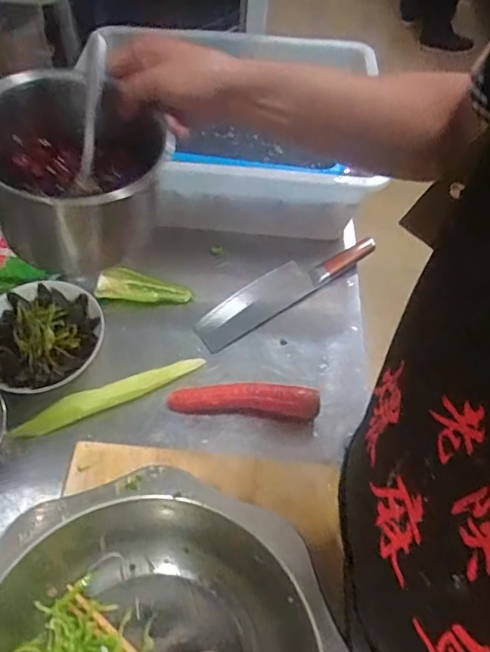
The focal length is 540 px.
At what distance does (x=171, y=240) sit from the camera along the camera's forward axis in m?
0.834

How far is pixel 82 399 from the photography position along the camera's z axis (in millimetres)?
684

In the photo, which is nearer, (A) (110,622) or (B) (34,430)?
(A) (110,622)

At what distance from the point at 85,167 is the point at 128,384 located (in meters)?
0.292

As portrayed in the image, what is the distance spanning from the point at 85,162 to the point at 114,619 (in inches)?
17.93

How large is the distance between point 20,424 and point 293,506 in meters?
0.344

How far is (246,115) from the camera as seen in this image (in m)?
0.487

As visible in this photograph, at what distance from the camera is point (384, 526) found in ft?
1.034

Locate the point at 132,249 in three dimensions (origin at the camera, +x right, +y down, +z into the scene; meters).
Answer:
(-0.168, -0.114, 0.798)

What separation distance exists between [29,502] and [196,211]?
45.9 centimetres

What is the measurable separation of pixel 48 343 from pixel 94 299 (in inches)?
3.56

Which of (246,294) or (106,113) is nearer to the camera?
(106,113)

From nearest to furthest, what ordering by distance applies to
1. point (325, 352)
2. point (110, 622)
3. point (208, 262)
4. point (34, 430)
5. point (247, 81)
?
1. point (247, 81)
2. point (110, 622)
3. point (34, 430)
4. point (325, 352)
5. point (208, 262)

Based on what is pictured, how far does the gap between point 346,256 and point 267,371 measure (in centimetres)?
24.3

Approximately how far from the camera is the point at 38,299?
2.431 ft

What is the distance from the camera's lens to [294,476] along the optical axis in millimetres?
645

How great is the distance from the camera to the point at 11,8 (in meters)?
0.659

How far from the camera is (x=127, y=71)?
453mm

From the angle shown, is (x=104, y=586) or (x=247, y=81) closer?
(x=247, y=81)

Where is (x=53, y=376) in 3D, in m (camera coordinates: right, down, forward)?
(-0.248, 0.065, 0.692)

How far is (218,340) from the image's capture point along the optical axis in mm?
761

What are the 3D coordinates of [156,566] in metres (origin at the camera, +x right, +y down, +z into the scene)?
(-0.092, 0.249, 0.564)

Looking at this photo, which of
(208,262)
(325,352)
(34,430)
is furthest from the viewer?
(208,262)
